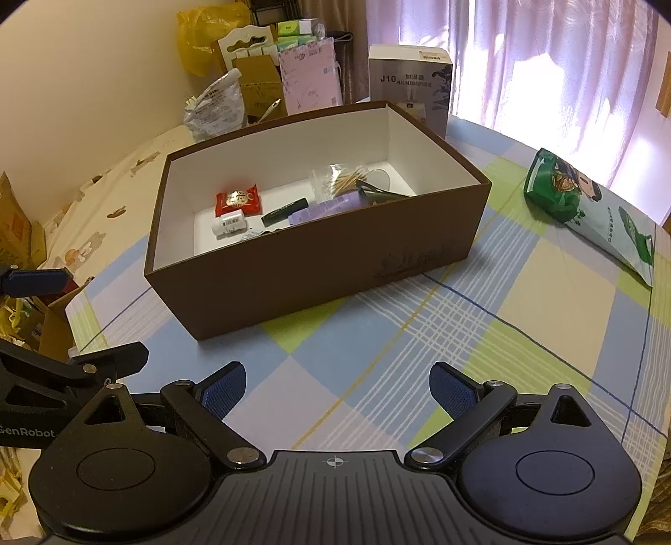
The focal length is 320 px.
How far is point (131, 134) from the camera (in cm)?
126.1
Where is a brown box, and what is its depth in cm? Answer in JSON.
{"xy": [293, 276], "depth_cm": 29.6}
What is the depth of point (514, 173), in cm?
47.5
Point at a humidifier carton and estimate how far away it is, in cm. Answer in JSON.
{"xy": [409, 83], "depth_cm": 41.1}
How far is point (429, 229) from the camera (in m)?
0.30
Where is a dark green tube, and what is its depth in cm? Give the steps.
Location: (285, 211)
Edges: (262, 222), (307, 202)
Apparent size = sqrt((307 - 262)^2 + (222 - 202)^2) = 49 px
Actual size: about 7.0 cm
Distance = focal length * actual size / apparent size = 320 * 7.0 / 49 = 45.7 cm
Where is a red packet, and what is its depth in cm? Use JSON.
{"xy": [237, 201], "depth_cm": 43.5}
